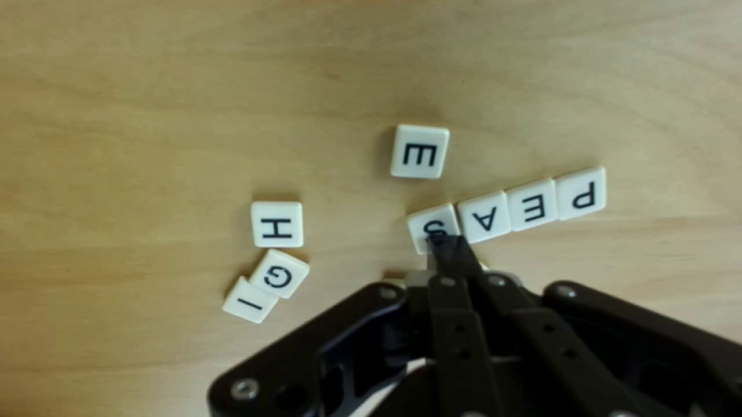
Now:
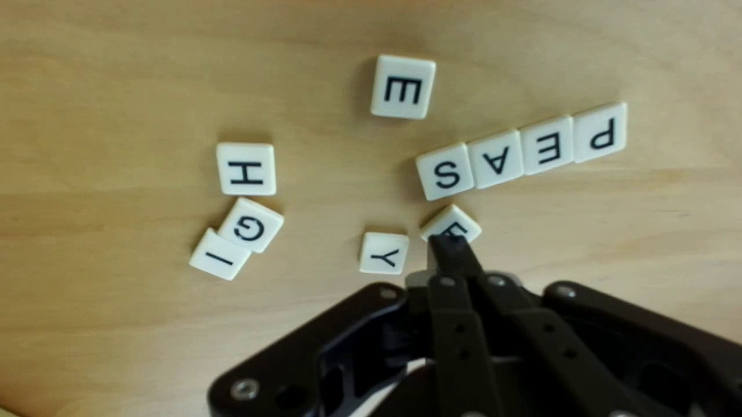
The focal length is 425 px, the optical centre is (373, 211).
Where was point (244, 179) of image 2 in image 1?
[275, 234]
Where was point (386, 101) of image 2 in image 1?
[404, 164]
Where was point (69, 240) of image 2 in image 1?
[114, 288]
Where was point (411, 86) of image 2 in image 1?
[427, 150]
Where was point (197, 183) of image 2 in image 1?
[232, 237]
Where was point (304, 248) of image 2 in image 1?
[328, 293]
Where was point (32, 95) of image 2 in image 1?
[91, 164]
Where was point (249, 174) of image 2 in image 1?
[279, 229]
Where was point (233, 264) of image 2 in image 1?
[262, 309]
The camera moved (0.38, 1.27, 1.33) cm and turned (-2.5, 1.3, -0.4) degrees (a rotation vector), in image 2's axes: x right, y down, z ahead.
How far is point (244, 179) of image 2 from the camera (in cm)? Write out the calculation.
Same point in image 1: (275, 234)
Lens distortion: small
With the camera's turn undone = (275, 234) rotated by (2.5, -1.3, 0.4) degrees = (265, 215)
Parallax in y = 215 − 179 = 36 px
Pixels from centre = 215 − 211 = 4 px
Depth = (focal length × move down − pixels from centre × move ahead) / parallax = (425 × 1.27 − 4 × 1.33) / 36 = (539.75 − 5.32) / 36 = 534.43 / 36 = 14.8 cm
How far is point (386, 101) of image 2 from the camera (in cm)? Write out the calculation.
Same point in image 1: (404, 164)
Lens distortion: small
With the camera's turn undone = (404, 164) rotated by (2.5, -1.3, 0.4) degrees = (395, 145)
Parallax in y = 145 − 101 = 44 px
Pixels from centre = 145 − 211 = -66 px
Depth = (focal length × move down − pixels from centre × move ahead) / parallax = (425 × 1.27 − (-66) × 1.33) / 44 = (539.75 − (-87.78)) / 44 = 627.53 / 44 = 14.3 cm
